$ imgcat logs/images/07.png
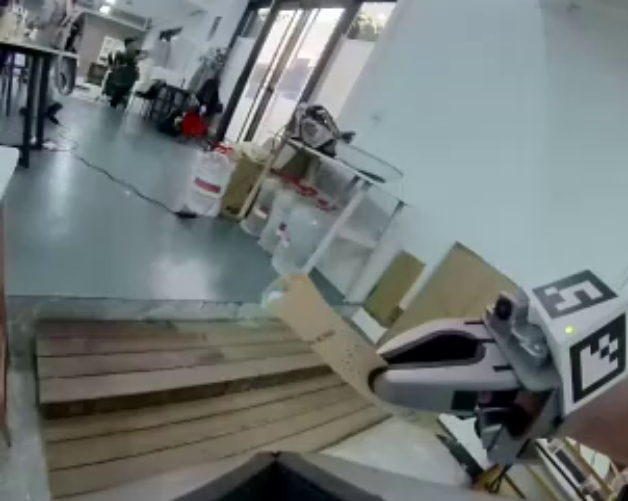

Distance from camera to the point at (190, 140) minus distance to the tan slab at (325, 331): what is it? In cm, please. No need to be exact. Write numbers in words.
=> four hundred twenty-four centimetres
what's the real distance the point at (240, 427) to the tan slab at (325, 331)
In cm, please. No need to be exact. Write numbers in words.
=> one hundred six centimetres
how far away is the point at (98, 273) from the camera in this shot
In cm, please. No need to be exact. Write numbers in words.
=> one hundred eleven centimetres
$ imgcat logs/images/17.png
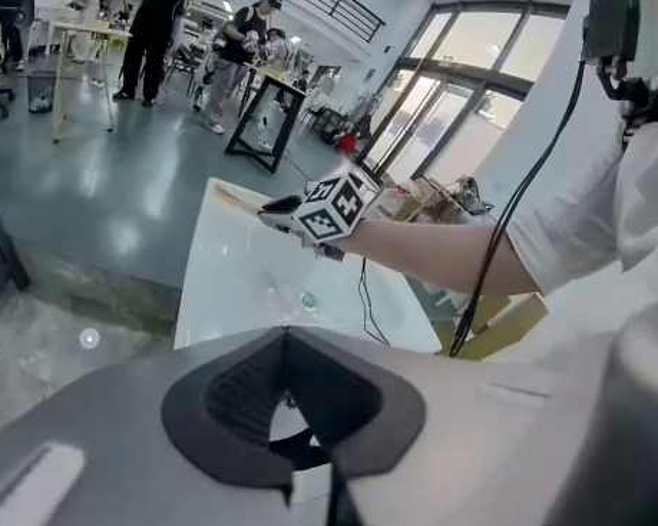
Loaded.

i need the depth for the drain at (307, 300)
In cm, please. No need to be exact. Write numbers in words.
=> forty-one centimetres
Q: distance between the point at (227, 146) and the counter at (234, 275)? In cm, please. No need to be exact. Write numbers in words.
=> one hundred sixty-three centimetres
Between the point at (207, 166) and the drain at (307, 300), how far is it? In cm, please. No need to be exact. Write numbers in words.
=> one hundred thirty-six centimetres
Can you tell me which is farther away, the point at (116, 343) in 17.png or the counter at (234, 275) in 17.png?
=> the point at (116, 343) in 17.png
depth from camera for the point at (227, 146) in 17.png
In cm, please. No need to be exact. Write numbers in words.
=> one hundred forty-six centimetres
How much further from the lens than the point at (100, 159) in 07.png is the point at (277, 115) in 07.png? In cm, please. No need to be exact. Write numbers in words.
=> one hundred fifty-three centimetres
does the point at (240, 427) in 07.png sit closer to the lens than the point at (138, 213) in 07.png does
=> yes
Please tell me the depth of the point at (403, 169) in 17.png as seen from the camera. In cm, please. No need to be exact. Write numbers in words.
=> three hundred fifty-six centimetres
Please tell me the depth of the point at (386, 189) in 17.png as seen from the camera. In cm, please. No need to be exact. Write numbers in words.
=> two hundred fourteen centimetres
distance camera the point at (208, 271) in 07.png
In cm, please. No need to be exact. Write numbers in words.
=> one hundred fifty-seven centimetres
